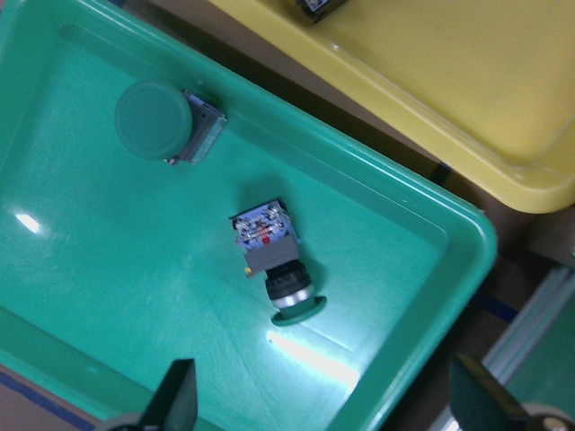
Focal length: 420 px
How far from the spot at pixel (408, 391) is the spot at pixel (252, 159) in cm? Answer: 19.5 cm
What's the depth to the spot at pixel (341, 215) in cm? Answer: 27.5 cm
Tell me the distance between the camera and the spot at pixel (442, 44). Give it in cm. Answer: 25.2 cm
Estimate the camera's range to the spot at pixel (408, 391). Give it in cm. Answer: 29.2 cm
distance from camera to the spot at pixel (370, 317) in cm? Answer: 28.6 cm
